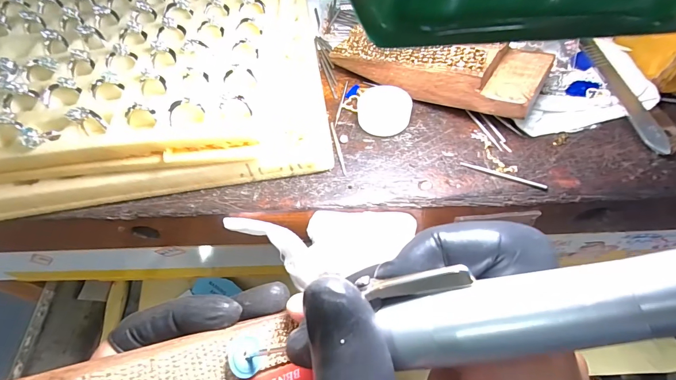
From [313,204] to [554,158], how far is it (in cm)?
13.6

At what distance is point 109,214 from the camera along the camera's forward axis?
0.619ft

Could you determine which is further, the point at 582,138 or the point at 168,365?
the point at 582,138

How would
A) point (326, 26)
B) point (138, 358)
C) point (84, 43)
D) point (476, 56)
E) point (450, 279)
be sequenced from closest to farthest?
point (450, 279), point (138, 358), point (476, 56), point (84, 43), point (326, 26)

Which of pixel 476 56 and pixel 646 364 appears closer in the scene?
pixel 476 56

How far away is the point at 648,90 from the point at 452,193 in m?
0.132

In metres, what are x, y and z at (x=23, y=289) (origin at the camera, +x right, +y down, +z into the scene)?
(-0.319, 0.101, 0.336)

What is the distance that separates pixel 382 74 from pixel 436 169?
0.242 ft

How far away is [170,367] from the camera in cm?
13.5

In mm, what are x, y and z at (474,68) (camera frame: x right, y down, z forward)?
(73, -65, 176)

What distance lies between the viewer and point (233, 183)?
0.191 metres

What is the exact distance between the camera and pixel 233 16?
22.4 centimetres

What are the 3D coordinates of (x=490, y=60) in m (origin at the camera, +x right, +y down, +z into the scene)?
(0.083, -0.070, 0.179)

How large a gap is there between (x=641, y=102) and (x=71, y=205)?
33.2 centimetres

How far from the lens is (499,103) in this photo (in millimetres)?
179

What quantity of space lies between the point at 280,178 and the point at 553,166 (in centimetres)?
15.1

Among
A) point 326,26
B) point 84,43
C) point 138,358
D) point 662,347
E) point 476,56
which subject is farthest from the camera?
point 662,347

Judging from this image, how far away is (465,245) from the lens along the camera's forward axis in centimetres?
9.7

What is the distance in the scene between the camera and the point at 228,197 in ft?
0.615

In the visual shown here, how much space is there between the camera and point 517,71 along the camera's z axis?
18.6 centimetres

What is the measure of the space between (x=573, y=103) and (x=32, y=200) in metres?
0.314

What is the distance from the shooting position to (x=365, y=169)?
0.191 metres

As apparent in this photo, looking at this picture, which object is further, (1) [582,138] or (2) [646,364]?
(2) [646,364]
